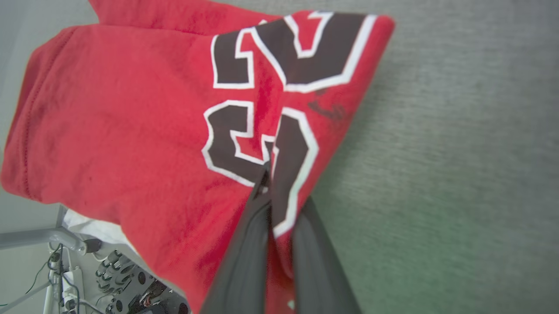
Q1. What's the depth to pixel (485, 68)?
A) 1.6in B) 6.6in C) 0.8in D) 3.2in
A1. D) 3.2in

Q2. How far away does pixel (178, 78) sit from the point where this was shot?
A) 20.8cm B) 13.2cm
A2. B) 13.2cm

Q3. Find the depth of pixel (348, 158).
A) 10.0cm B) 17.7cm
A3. A) 10.0cm

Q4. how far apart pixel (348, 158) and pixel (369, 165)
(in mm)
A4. 9mm

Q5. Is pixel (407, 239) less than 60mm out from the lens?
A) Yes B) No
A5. B) No

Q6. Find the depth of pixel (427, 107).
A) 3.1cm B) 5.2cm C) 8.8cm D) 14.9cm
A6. C) 8.8cm

